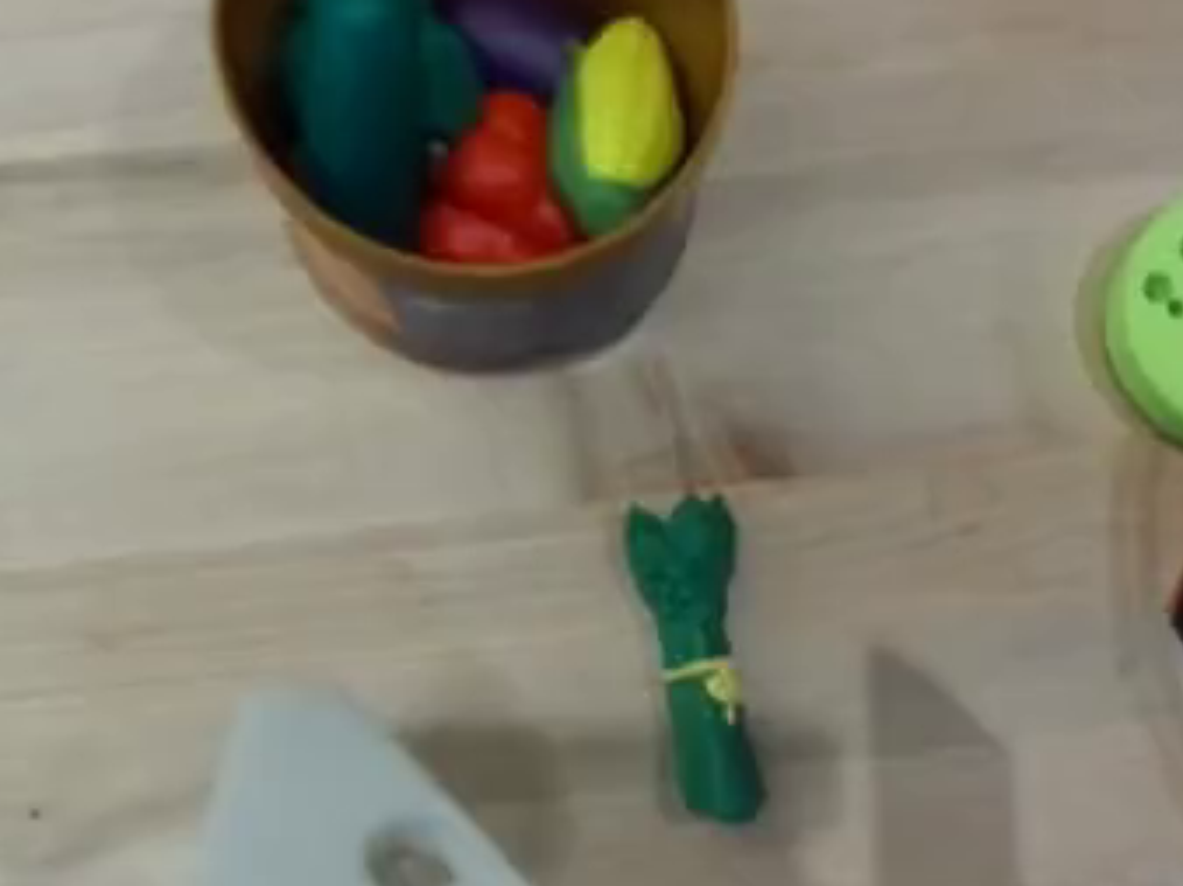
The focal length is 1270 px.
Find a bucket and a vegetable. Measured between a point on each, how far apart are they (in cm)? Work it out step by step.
Bucket: pixel (474, 117), depth ≈ 39.6 cm
Vegetable: pixel (691, 656), depth ≈ 40.4 cm
Gap across the image ≈ 18.1 cm
Depth gap = 40.4 - 39.6 = 0.8 cm
Total distance = √(gap across the image² + depth gap²) = √(18.1² + 0.8²) = 18.1 cm
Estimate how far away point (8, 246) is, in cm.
46.1
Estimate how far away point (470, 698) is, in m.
0.414
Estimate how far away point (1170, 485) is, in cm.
45.2
